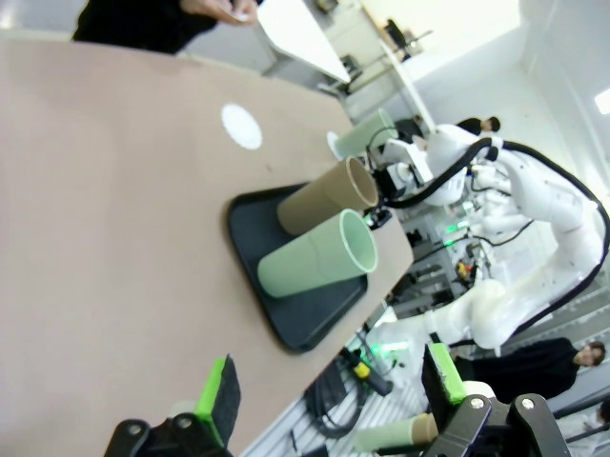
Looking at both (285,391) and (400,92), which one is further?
(400,92)

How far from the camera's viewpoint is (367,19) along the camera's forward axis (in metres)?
3.67

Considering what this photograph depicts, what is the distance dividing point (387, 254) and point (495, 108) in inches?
167.53

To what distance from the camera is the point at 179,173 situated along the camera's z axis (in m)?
0.46

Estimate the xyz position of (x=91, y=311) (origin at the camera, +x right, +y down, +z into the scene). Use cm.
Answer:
(-21.4, 7.8, 29.5)

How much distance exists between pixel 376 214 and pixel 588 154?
419.0cm

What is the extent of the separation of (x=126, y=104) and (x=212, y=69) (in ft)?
0.81

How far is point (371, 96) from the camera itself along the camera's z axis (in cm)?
370.3

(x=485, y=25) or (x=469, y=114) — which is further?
(x=469, y=114)

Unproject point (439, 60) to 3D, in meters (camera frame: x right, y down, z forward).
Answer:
(1.444, -1.860, 3.219)

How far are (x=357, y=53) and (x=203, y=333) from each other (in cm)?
425.0

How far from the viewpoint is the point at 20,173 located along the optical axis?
0.27m

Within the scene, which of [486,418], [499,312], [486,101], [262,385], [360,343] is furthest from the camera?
[486,101]

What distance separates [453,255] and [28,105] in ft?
7.50

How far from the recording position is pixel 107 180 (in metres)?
0.36

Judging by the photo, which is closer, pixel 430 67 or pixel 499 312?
pixel 499 312

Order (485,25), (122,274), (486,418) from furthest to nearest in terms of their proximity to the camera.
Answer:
(485,25), (122,274), (486,418)

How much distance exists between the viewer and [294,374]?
48.5cm

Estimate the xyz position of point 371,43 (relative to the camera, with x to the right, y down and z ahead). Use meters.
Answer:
(0.798, -2.305, 3.725)

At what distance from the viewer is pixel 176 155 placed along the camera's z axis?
1.530 feet

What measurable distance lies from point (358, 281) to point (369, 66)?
11.359 feet

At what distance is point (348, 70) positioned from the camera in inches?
149.03

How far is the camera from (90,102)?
1.209ft
